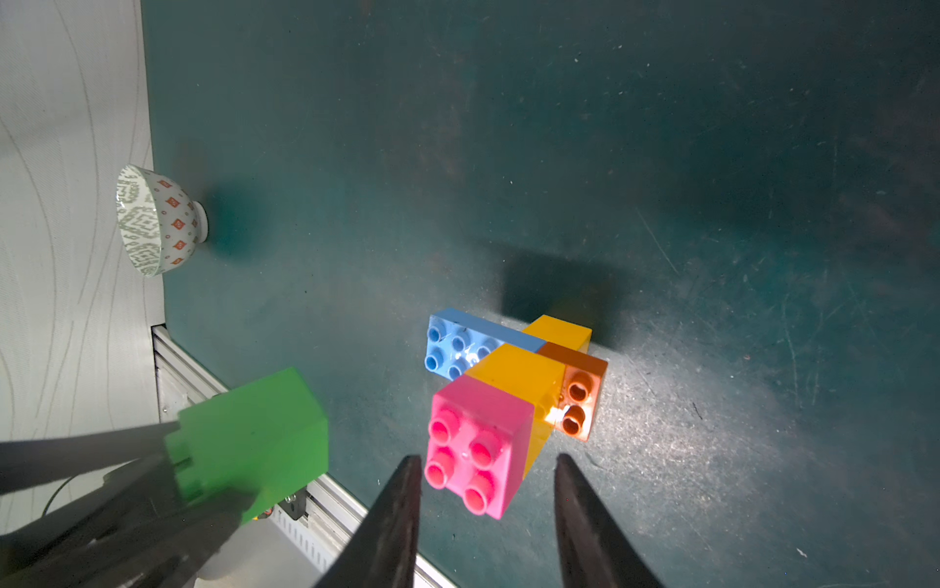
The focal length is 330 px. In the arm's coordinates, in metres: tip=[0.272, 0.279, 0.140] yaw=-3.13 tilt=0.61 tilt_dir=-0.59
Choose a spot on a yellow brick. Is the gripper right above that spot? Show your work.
Yellow brick: pixel (520, 371)
Spot straight below the gripper: (499, 452)
Offset right in the image ≈ -0.009 m (measured in the arm's xy plane; from this camera angle, the point appears right of the landing spot)
Offset up in the image ≈ 0.012 m
Image right, in the arm's axes = (cos(yaw), sin(yaw)) = (cos(-3.13), sin(-3.13)) = (-1.000, -0.012)
Image up, in the arm's axes = (-sin(yaw), cos(yaw)) = (0.012, -1.000)
Move = offset right × image right + offset up × image up = -0.009 × (-1.000, -0.012) + 0.012 × (0.012, -1.000) = (0.009, -0.012) m
New position = tip + move = (0.272, 0.279) + (0.009, -0.012) = (0.281, 0.267) m
Distance to move = √(0.009² + (-0.012)²) = 0.015 m
Lined up (within 0.02 m)? 0.015 < 0.02, so yes
